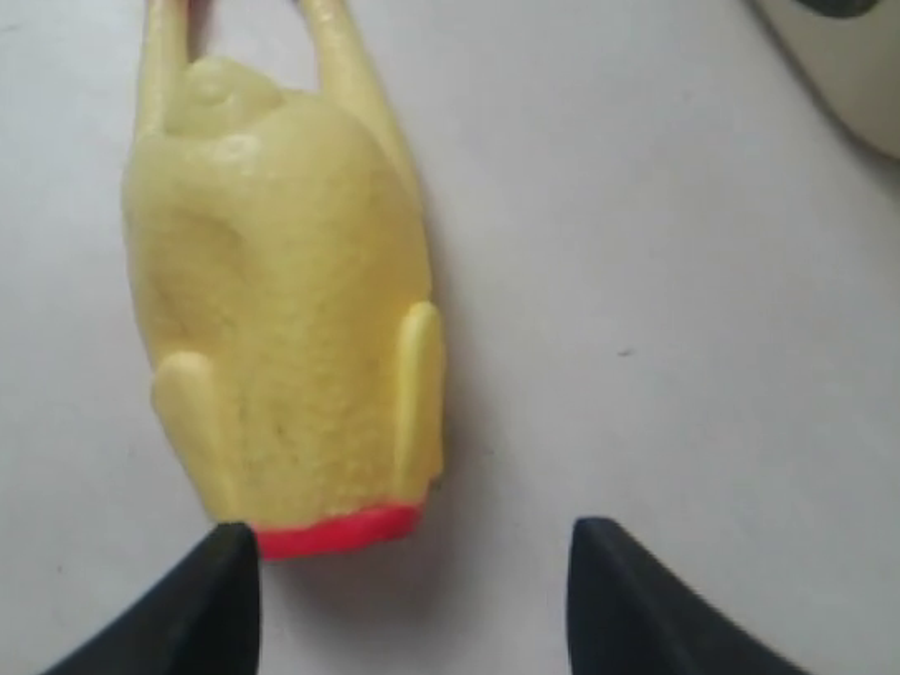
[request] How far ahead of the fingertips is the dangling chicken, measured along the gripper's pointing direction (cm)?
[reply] Close to 8.1 centimetres.
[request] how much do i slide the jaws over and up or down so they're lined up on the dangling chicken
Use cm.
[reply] The move is 2.8 centimetres left and 1.4 centimetres up.
